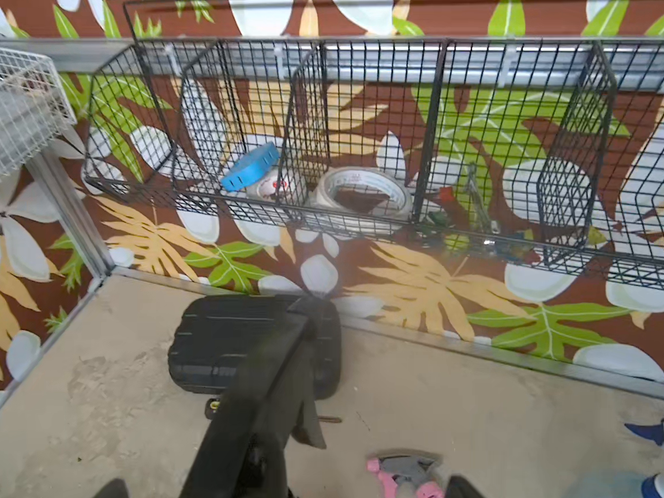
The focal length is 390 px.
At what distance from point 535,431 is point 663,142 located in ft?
1.10

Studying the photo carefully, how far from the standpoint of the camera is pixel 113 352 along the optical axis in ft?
1.99

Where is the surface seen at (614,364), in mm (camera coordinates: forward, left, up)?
(602, -396, -158)

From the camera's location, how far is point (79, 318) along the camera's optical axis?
0.66 m

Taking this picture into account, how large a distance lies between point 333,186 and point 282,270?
0.931ft

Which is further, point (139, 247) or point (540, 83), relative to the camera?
point (139, 247)

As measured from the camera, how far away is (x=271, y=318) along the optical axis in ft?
1.87

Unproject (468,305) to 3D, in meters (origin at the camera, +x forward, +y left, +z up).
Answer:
(0.603, -0.197, -0.081)

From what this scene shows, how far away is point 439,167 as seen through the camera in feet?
1.55

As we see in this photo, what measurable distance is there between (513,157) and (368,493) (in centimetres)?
39.6

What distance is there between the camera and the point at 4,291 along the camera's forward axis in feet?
1.91

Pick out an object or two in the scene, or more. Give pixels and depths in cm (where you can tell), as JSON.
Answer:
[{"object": "grey-and-pink nozzle", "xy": [405, 473], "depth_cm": 47.0}, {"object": "black spray nozzle", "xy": [258, 473]}]

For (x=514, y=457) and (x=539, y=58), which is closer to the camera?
(x=539, y=58)

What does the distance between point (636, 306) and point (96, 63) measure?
0.73 metres

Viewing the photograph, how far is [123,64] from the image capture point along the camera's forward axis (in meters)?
0.44

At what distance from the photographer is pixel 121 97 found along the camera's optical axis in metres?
0.51

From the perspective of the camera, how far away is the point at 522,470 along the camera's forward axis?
49.3 centimetres
